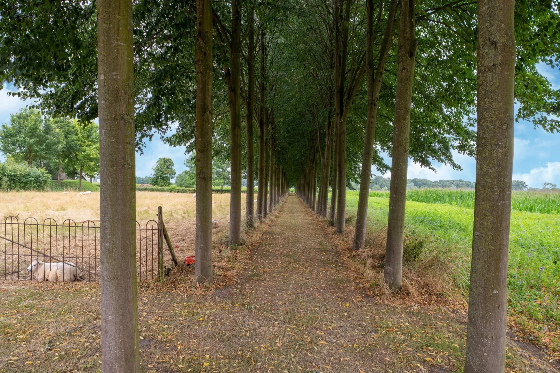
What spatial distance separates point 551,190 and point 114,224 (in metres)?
27.6

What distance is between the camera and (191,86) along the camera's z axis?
9047 mm

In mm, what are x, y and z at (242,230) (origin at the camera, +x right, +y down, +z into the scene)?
(-1425, 1706, 10734)

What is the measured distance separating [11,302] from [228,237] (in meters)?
5.71

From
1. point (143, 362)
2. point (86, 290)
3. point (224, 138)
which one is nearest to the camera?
point (143, 362)

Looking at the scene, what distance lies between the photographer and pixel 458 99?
8406mm

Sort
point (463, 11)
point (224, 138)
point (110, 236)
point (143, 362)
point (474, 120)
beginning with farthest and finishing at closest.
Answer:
point (224, 138), point (474, 120), point (463, 11), point (143, 362), point (110, 236)

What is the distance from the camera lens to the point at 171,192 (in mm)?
53094

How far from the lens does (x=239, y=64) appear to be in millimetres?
8398

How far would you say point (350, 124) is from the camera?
52.7ft

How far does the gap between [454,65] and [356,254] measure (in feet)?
19.7

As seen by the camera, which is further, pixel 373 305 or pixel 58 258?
pixel 58 258

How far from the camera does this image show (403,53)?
5.71 meters

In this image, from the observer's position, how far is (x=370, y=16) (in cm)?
820

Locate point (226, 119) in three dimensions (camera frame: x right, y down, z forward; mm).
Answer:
(-2750, -3489, 14469)

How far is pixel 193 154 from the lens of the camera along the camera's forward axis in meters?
18.8

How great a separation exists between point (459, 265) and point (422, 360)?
357 centimetres

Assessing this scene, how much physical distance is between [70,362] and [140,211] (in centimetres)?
1551

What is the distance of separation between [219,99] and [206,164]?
6611mm

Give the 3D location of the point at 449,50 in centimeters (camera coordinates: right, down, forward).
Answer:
(502, -402, 828)

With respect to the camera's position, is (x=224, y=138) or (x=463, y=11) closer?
(x=463, y=11)

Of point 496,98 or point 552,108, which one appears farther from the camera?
point 552,108

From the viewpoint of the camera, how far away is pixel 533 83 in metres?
6.22
